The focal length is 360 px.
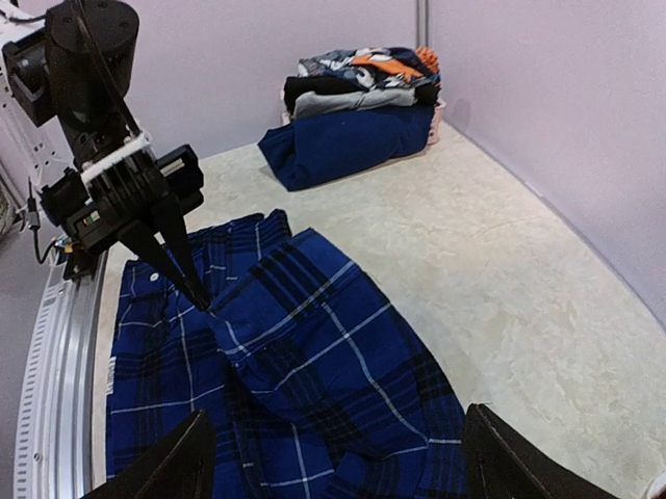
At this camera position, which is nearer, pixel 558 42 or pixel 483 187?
pixel 558 42

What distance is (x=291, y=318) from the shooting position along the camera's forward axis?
24.8 centimetres

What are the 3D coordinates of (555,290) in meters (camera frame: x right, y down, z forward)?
(0.280, 0.054, 0.391)

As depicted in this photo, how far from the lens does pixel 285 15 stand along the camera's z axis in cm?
59.4

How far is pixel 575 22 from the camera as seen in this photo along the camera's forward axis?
339 mm

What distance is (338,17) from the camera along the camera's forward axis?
0.63m

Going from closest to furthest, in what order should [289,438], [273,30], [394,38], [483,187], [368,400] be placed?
1. [368,400]
2. [289,438]
3. [483,187]
4. [273,30]
5. [394,38]

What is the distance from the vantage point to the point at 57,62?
0.471 feet

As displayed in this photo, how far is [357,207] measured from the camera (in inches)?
21.14

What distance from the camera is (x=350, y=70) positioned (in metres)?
0.55

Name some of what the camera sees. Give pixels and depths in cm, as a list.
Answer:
- shirt [312,353]: 25.4 cm
- dark blue garment [343,140]: 55.9 cm

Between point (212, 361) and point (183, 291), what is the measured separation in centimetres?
16.7

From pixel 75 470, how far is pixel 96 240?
0.30 m

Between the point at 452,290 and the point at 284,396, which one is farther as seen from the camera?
the point at 452,290

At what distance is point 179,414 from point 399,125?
52.9 cm

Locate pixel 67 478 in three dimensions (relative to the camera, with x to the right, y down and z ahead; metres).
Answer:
(-0.303, 0.261, 0.262)

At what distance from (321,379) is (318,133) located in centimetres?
41.4

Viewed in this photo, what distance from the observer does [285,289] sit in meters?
0.25
